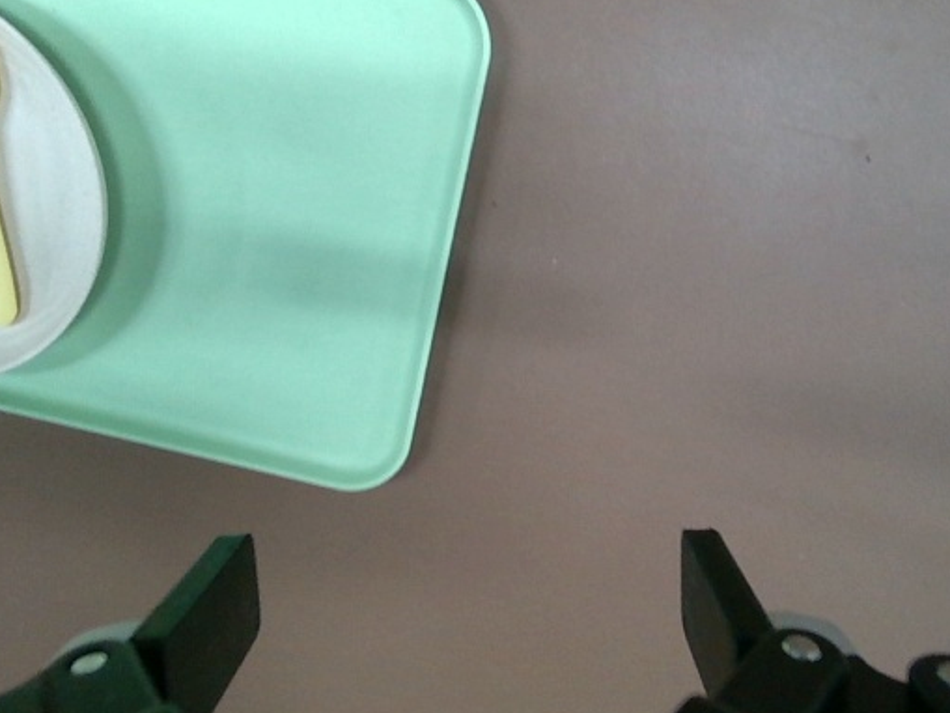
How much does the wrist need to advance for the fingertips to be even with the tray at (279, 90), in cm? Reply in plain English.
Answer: I'd say 19.7 centimetres.
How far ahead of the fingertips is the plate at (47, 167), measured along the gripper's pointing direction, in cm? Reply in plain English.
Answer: I'd say 20.7 centimetres.
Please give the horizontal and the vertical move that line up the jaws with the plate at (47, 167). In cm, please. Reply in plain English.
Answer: 22.1 centimetres left and 9.4 centimetres up to line up with the plate at (47, 167).
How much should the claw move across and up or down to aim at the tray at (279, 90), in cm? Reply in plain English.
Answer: 10.1 centimetres left and 12.9 centimetres up should do it.
